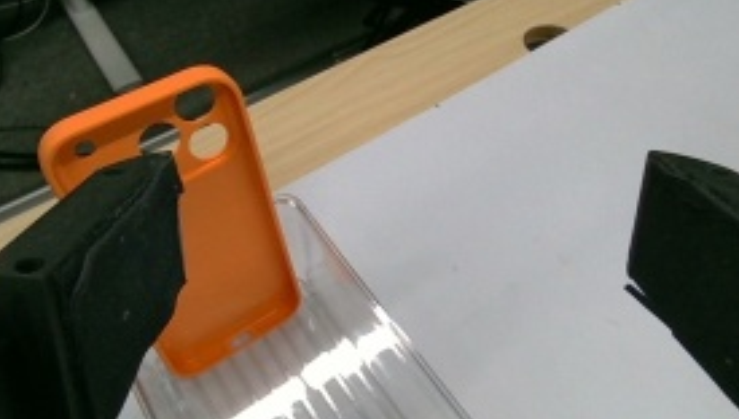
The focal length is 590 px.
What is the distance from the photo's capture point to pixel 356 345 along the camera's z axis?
0.310m

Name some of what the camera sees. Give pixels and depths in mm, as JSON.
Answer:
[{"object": "case", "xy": [210, 226], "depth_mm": 256}]

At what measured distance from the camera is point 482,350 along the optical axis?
30.9cm

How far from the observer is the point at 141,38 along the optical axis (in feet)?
4.777

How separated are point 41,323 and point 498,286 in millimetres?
288

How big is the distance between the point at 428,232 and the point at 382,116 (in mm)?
121

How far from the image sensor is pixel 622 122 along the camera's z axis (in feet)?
1.333

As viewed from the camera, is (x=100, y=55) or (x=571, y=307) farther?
(x=100, y=55)

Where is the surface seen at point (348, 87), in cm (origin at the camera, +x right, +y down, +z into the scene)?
(-1.7, -9.6, 45.7)

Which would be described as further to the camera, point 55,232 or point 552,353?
point 552,353

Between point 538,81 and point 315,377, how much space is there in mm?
269

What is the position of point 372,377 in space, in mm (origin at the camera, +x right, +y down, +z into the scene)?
(1, 85, 300)

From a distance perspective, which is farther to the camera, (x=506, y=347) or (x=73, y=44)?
(x=73, y=44)

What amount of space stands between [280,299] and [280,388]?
0.044 meters

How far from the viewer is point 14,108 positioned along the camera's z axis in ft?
4.286

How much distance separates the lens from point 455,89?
45.5 centimetres

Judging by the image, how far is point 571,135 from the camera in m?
0.398

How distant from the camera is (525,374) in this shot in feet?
0.988
